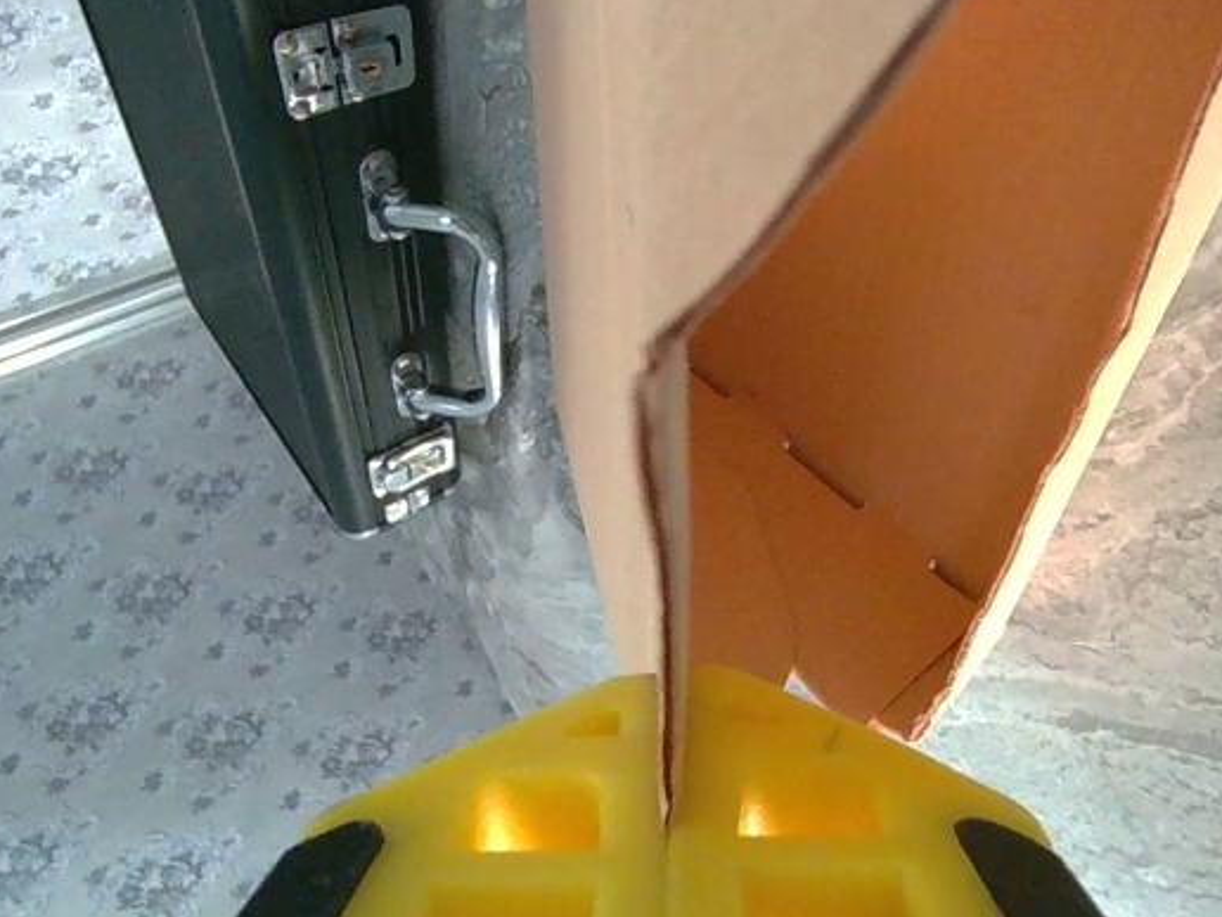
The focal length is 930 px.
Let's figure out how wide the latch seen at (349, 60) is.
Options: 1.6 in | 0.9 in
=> 0.9 in
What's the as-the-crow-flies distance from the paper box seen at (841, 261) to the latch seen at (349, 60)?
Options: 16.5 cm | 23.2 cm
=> 16.5 cm
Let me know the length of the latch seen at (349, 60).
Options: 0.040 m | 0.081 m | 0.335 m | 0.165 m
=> 0.040 m
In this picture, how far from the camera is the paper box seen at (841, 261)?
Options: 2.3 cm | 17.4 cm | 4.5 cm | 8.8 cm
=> 17.4 cm
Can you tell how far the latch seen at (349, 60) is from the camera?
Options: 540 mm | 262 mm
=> 262 mm
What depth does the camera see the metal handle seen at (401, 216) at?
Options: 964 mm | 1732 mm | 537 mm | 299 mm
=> 299 mm
